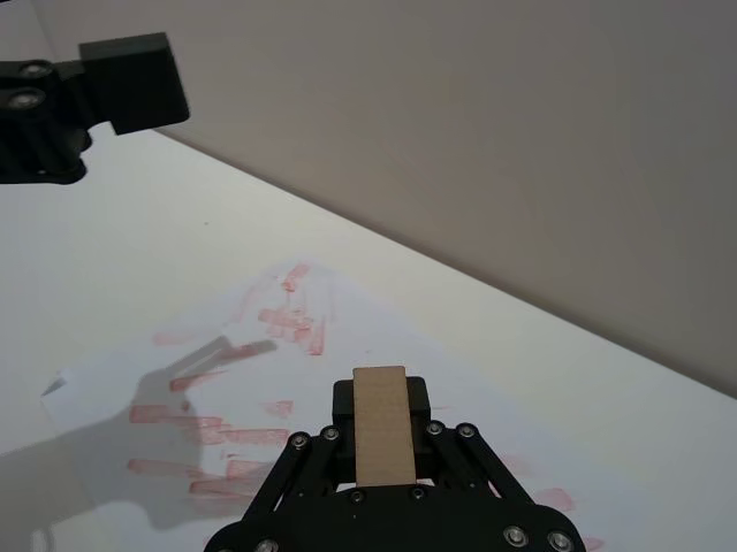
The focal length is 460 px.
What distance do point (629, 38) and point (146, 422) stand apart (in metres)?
0.336

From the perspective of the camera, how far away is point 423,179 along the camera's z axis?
1.179ft

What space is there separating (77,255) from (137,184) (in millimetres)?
114

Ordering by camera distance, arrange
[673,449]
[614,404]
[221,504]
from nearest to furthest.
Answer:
[221,504], [673,449], [614,404]

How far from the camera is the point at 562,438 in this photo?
0.858 ft

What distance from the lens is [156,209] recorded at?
42.6 centimetres

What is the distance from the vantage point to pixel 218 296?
0.344 meters

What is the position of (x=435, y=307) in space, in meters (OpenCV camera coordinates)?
(0.052, 0.024, 0.339)

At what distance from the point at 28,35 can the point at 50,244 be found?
411mm

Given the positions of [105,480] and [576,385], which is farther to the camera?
[576,385]

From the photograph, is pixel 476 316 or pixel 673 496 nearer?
pixel 673 496

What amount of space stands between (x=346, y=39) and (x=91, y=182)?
30.3cm

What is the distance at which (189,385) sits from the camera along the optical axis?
28.5cm

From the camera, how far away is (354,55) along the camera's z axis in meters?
0.342

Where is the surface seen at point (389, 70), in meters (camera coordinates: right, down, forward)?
(0.017, -0.150, 0.330)

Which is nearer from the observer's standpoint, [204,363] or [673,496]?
[673,496]

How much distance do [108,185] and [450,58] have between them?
0.358 metres

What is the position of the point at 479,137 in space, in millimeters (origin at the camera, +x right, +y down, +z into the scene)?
(78, -95, 310)

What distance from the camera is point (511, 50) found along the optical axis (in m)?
0.266

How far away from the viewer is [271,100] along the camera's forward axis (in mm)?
422

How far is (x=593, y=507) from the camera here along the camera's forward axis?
233 mm

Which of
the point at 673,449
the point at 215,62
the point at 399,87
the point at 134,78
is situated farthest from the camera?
the point at 215,62

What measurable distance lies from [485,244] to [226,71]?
0.299 meters
